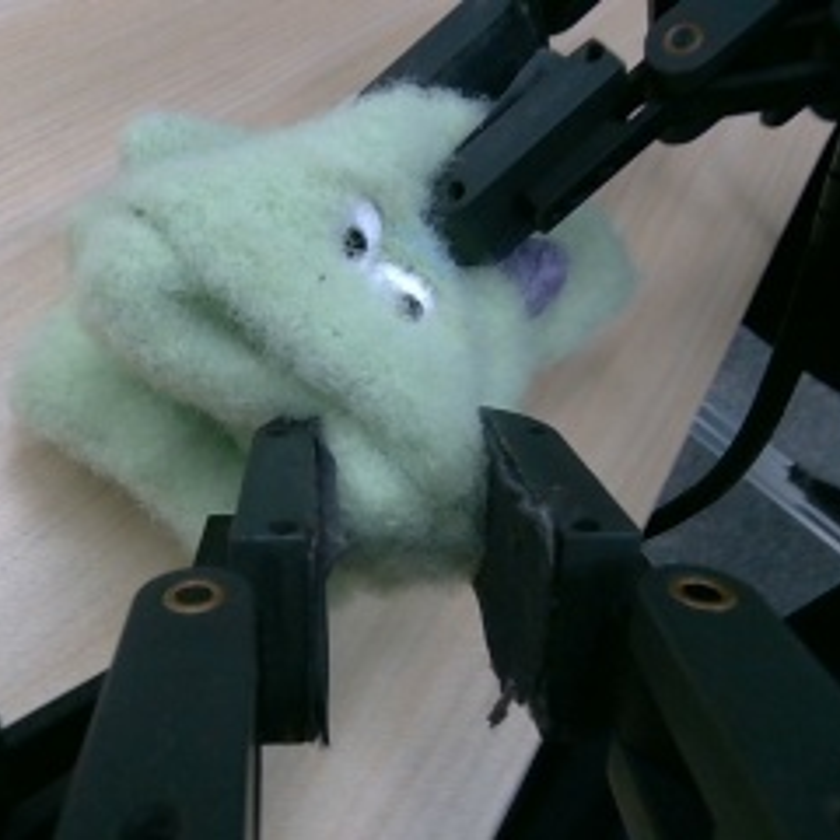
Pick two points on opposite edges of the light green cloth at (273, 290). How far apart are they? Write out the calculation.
Real size ~ 5.2 cm
Endpoints: (105, 194), (478, 408)
Size in pixels = sqrt((478 - 105)**2 + (408 - 194)**2) = 430 px
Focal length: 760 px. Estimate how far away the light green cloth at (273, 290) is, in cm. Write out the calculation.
Distance from the camera = focal length * real size / size in pixels = 760 * 5.2 / 430 = 9.2 cm
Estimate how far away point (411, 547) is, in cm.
9.1
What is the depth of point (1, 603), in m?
0.118
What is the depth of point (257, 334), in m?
0.086
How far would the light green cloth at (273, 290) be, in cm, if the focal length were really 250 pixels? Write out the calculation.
Distance from the camera = focal length * real size / size in pixels = 250 * 5.2 / 430 = 3.0 cm
